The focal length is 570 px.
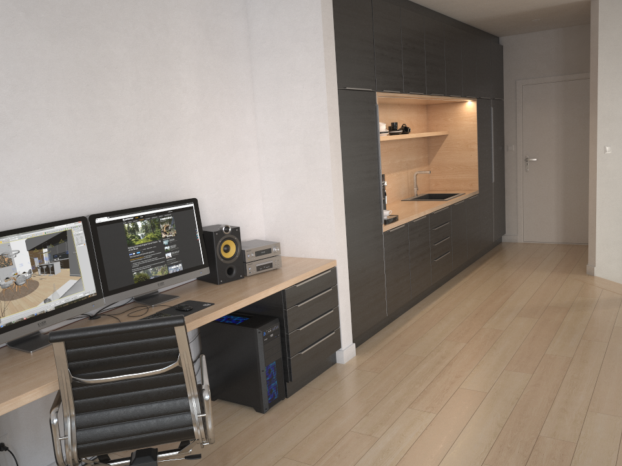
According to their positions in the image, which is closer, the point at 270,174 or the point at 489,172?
the point at 270,174

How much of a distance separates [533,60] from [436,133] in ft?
6.43

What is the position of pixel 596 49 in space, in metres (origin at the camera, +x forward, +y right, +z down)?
(5.50, 2.73, -1.76)

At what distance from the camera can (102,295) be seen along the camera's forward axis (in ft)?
9.41

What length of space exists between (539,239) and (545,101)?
1.78 m

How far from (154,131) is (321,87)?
114 centimetres

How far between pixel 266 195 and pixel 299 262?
58 centimetres

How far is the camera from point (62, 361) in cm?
202

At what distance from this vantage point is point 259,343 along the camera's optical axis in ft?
10.8

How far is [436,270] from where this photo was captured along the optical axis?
559cm

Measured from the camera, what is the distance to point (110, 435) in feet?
7.10

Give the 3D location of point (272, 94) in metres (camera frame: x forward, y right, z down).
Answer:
(3.97, -0.27, -0.96)

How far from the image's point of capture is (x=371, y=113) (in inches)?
170

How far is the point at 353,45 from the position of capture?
4.04 m

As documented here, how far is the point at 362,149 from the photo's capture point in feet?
13.8

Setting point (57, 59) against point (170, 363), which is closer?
point (170, 363)

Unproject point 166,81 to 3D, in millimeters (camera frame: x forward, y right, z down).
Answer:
(3367, -852, -892)

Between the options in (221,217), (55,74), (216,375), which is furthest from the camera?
(221,217)

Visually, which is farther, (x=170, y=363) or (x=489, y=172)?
(x=489, y=172)

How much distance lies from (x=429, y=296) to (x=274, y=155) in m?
2.34

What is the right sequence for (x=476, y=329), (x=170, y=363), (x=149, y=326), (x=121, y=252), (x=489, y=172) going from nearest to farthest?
(x=149, y=326)
(x=170, y=363)
(x=121, y=252)
(x=476, y=329)
(x=489, y=172)

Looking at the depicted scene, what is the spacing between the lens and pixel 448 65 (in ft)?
18.7

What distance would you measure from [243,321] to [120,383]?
1.33 metres
